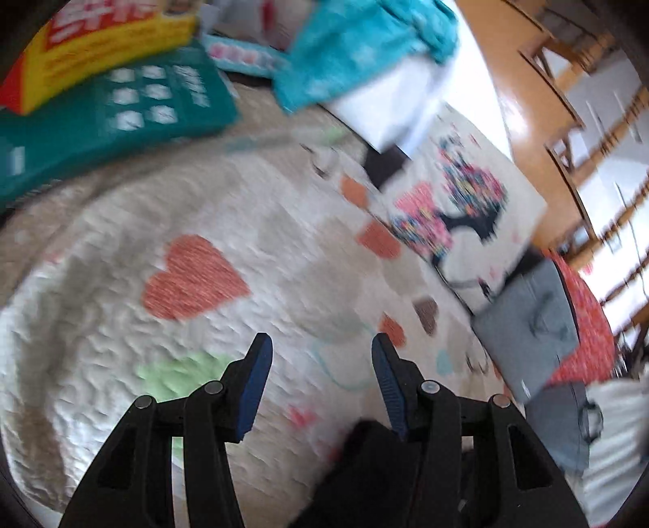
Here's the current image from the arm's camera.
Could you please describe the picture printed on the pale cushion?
It shows a dark-trunked tree with colourful blossoms, mostly pink with some blue.
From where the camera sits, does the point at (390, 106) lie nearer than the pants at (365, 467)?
no
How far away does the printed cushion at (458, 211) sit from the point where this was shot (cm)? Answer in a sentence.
It's roughly 42.6 centimetres from the lens.
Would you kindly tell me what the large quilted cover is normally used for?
It is normally laid over a bed or sofa for warmth, protection or decoration.
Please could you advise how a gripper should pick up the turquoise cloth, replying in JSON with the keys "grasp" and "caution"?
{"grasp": "Pinch a raised fold of the fabric and lift slowly", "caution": "Avoid catching the items lying next to it"}
